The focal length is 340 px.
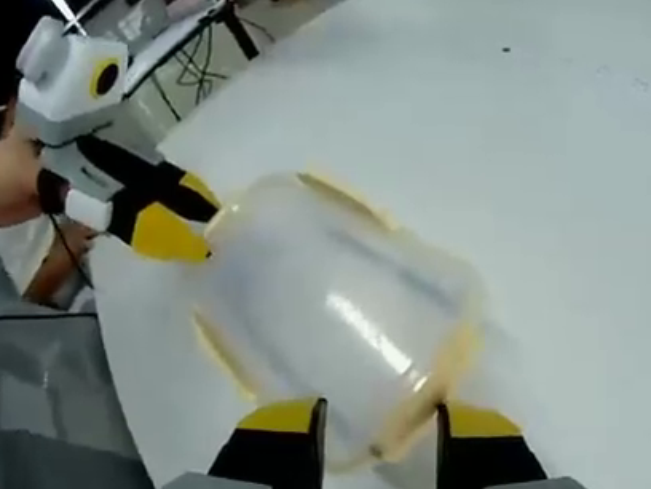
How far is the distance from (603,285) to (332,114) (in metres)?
0.323

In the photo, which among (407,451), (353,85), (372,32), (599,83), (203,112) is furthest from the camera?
(203,112)

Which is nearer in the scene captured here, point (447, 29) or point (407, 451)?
point (407, 451)

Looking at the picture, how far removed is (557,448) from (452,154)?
0.233 metres

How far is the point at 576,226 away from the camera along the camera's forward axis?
184 millimetres

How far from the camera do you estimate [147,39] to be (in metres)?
3.707

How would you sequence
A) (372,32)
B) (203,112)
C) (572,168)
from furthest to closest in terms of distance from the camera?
(203,112), (372,32), (572,168)

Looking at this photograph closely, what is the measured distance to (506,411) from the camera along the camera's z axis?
0.150 m

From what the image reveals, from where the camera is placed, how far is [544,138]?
23.2 centimetres

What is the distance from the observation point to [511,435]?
0.072 meters

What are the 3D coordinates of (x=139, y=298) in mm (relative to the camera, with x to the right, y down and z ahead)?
(-220, 60, 353)

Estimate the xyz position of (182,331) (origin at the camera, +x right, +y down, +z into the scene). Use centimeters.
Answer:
(-13.5, 7.9, 29.0)

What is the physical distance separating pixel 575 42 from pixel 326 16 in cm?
54.0

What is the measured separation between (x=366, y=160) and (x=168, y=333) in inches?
9.88

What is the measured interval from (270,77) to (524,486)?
603mm

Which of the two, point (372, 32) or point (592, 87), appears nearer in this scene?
point (592, 87)

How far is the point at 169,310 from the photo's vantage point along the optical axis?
12.36 inches

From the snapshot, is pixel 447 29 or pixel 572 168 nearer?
pixel 572 168

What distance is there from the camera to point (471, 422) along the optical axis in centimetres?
8.3

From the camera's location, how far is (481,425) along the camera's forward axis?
0.080 m

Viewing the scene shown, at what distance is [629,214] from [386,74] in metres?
0.317

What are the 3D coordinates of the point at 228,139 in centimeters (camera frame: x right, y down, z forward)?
(-13.9, -14.7, 45.1)

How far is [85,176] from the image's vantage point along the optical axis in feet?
0.535
